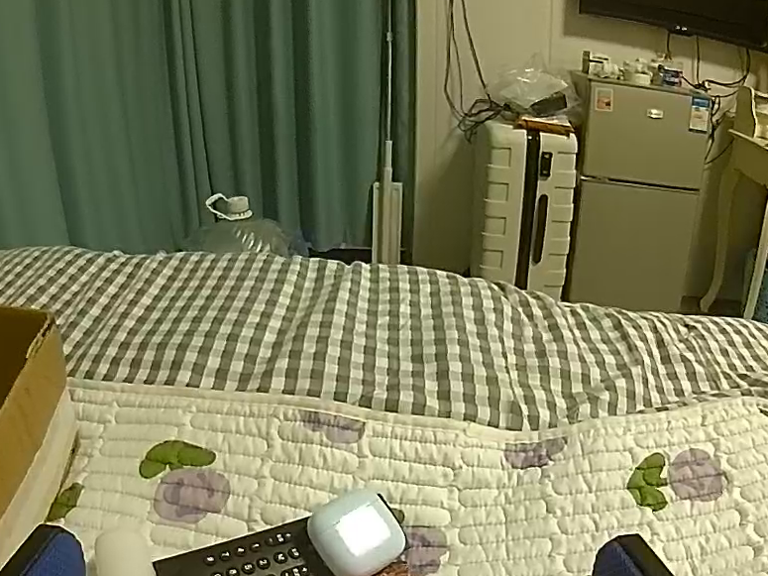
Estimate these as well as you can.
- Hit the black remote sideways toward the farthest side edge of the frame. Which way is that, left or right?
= right
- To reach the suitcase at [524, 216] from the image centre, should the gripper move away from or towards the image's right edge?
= towards
